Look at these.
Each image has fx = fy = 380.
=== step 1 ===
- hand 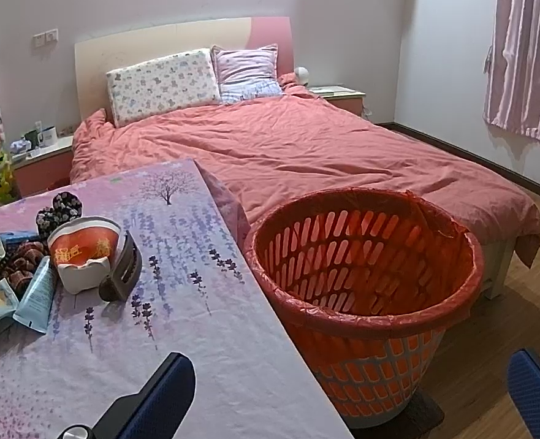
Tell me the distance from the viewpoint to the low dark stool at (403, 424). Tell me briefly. Looks like 0.452 meters.
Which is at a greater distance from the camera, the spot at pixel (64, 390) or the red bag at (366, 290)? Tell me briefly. It would be the red bag at (366, 290).
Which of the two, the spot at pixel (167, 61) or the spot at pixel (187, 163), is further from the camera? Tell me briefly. the spot at pixel (167, 61)
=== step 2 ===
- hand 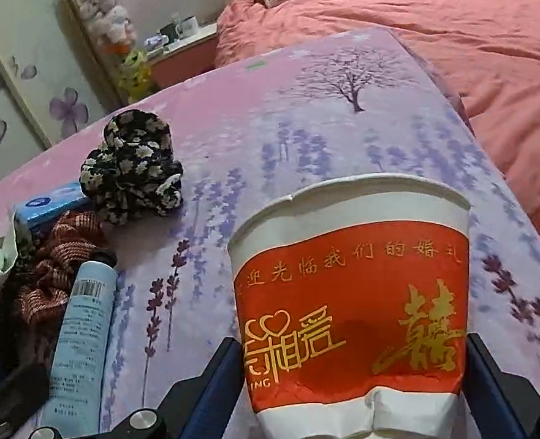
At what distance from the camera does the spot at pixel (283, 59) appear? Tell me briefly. Somewhere near 0.357 meters.
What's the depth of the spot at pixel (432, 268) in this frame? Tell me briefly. Estimated at 0.099 meters.
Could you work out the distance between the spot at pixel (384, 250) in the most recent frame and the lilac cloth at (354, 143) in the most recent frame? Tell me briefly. I get 0.128 meters.
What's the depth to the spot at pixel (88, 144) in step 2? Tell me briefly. That's 0.391 meters.
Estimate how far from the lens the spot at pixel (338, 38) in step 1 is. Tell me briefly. It's roughly 2.614 meters from the lens.
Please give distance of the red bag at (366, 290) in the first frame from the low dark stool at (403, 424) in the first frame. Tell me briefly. ~0.217 meters
